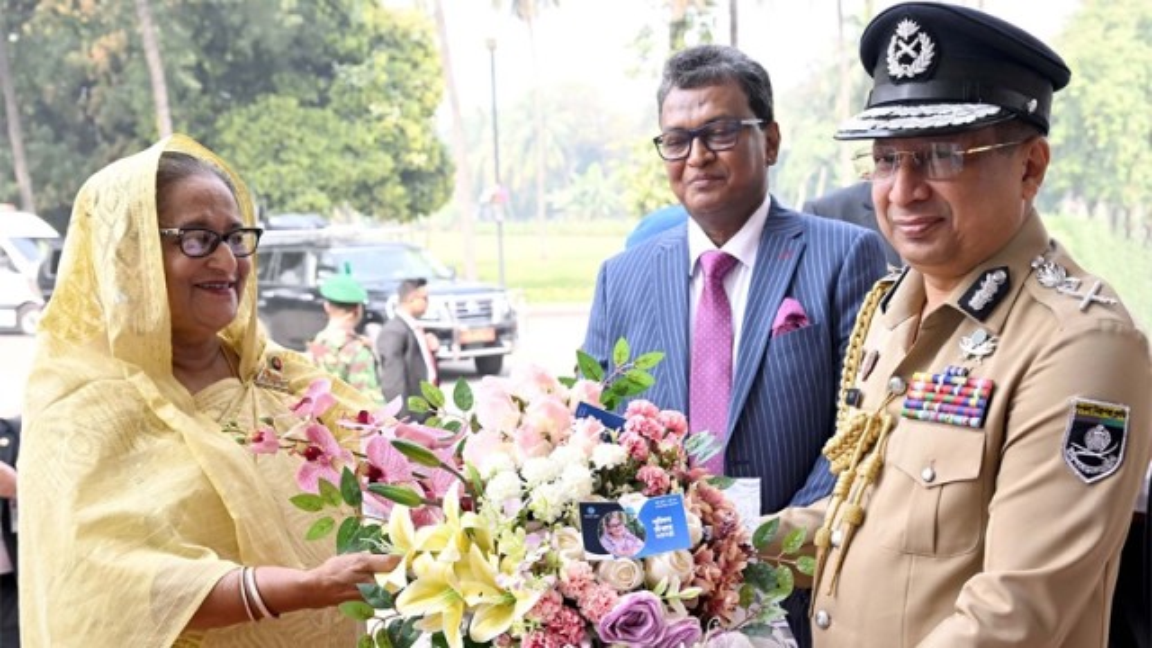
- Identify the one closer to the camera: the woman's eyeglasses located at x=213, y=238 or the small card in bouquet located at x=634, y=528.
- the small card in bouquet
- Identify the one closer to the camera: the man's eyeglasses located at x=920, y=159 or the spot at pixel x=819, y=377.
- the man's eyeglasses located at x=920, y=159
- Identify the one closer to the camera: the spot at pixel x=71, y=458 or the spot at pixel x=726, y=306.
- the spot at pixel x=71, y=458
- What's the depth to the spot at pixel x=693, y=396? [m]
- 2.07 m
